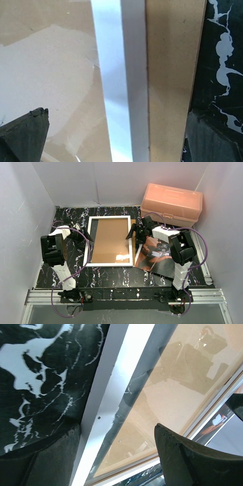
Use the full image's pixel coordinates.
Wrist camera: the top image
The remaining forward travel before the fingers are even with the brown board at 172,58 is 0.018 meters.
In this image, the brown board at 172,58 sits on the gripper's right.
